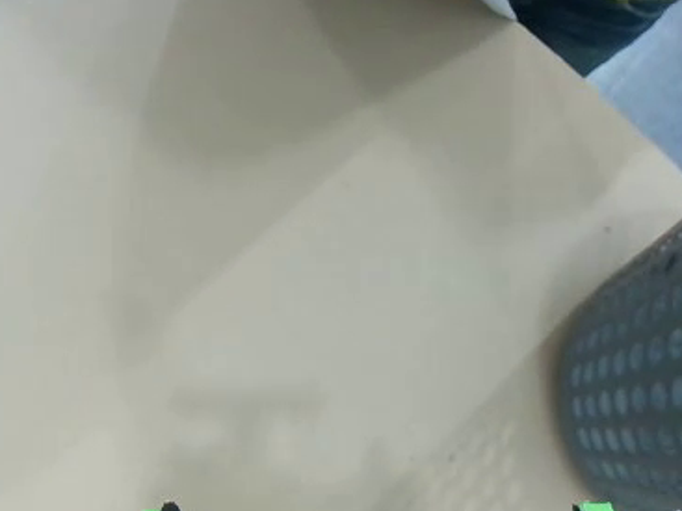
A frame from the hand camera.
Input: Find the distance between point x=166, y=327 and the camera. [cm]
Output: Somewhere near 41.6 cm.
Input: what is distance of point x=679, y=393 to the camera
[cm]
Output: I'd estimate 28.1 cm.
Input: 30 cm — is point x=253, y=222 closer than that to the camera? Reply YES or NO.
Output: NO
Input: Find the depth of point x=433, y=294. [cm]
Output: I'd say 45.0 cm.
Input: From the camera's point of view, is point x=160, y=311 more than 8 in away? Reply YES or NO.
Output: YES
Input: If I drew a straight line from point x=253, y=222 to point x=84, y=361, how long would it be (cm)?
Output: Estimated: 14.1 cm.
